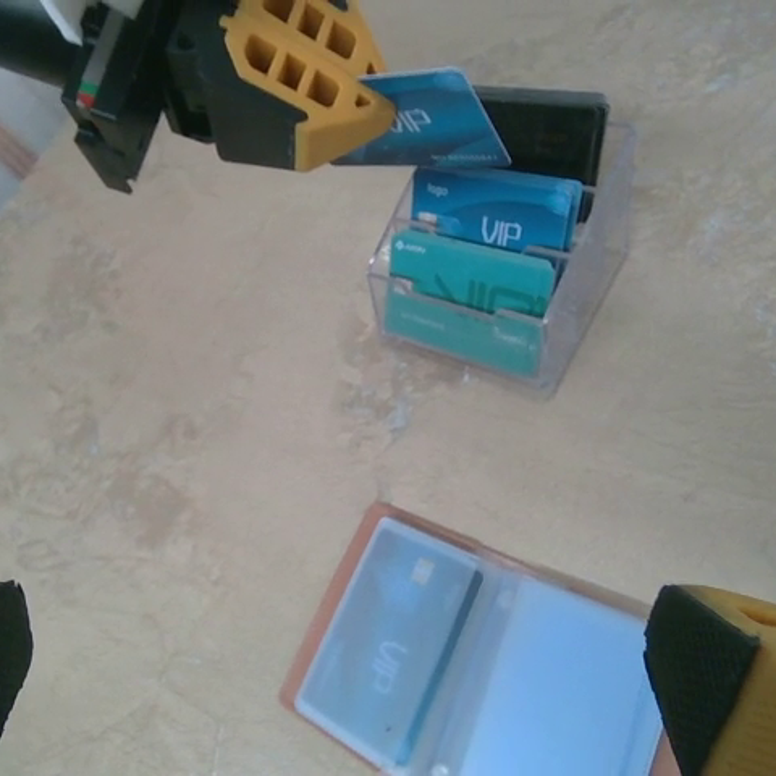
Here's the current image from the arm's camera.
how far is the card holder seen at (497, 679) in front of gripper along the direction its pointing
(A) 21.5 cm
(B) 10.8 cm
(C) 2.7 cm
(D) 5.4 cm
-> B
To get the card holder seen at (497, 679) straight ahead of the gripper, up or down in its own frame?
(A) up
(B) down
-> B
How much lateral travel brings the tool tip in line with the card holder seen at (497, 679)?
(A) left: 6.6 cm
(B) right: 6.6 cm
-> B
